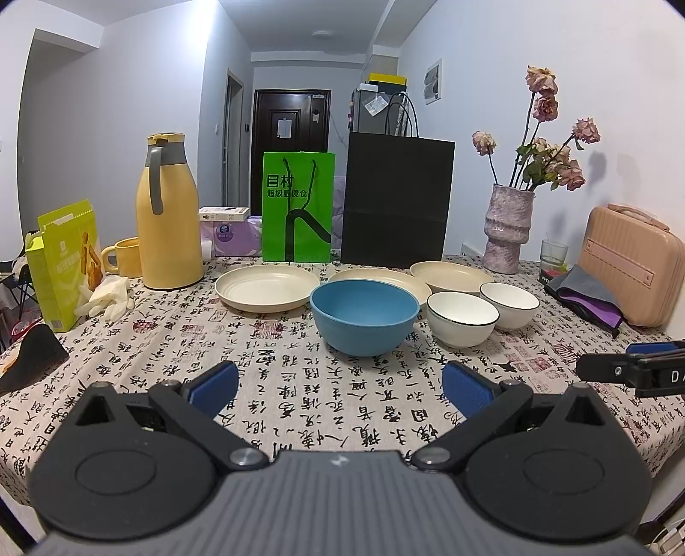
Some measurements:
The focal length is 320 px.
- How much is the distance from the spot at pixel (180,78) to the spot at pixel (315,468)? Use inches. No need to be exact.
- 131 in.
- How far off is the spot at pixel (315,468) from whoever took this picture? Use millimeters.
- 56 mm.
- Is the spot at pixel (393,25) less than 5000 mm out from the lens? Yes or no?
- Yes.
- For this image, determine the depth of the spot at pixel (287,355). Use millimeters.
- 426 mm.
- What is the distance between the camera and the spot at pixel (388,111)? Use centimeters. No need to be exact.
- 300 cm.
